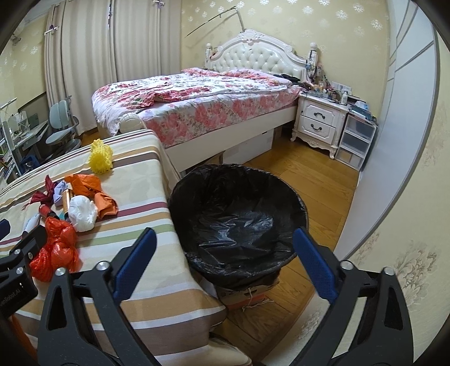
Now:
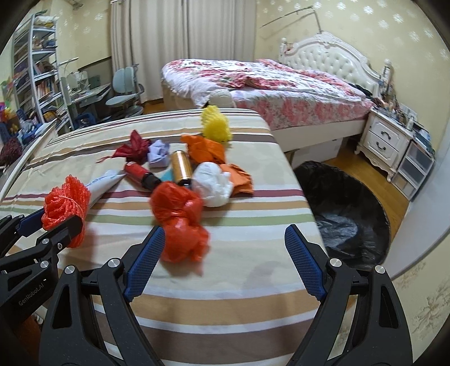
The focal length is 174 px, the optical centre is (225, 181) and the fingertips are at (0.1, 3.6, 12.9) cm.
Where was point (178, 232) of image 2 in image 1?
[55, 254]
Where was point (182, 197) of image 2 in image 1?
[57, 227]
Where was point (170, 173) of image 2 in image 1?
[63, 208]
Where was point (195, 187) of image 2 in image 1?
[69, 218]
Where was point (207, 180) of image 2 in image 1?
[73, 211]
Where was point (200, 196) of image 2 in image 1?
[72, 225]
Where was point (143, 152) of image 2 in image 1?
[51, 194]
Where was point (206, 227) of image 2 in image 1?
[80, 248]
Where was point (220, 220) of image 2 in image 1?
[91, 241]
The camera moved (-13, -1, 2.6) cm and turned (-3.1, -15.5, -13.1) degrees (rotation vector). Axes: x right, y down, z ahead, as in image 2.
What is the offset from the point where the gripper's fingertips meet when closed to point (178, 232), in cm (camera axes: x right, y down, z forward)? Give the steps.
In image 1: (55, 254)
Lens distortion: too large to triangulate
Depth by eye ≈ 13.6 cm
Right of the camera ≈ -3.9 cm
Down from the camera ≈ 4.2 cm
Offset = (right, down, depth) - fingertips = (-3.9, 4.2, 13.6) - (0.1, 3.6, 12.9) = (-4.0, 0.6, 0.7) cm
Between the fingers? maybe
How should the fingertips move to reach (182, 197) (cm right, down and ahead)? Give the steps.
In image 1: (57, 227)
Lens distortion: too large to triangulate
Depth by eye ≈ 15.4 cm
Right of the camera ≈ -4.0 cm
Down from the camera ≈ 1.4 cm
Offset = (right, down, depth) - fingertips = (-4.0, 1.4, 15.4) - (0.1, 3.6, 12.9) = (-4.1, -2.2, 2.5) cm
Between the fingers? no
